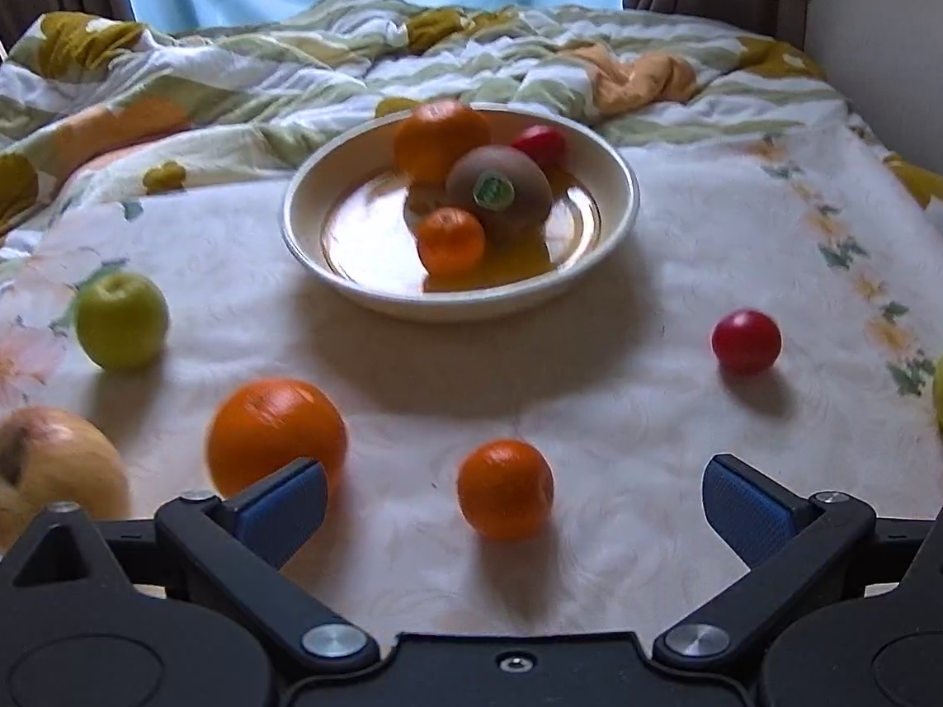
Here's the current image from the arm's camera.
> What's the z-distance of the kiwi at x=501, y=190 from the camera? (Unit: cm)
About 31.3 centimetres from the camera.
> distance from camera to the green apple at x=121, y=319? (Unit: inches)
Approximately 10.1 inches.
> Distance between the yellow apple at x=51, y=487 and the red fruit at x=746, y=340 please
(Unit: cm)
About 29.4 centimetres.
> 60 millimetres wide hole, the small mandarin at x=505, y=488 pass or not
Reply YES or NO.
YES.
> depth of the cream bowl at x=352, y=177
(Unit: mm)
Close to 379 millimetres.
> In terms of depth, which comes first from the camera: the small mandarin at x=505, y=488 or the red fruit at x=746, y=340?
The small mandarin is in front.
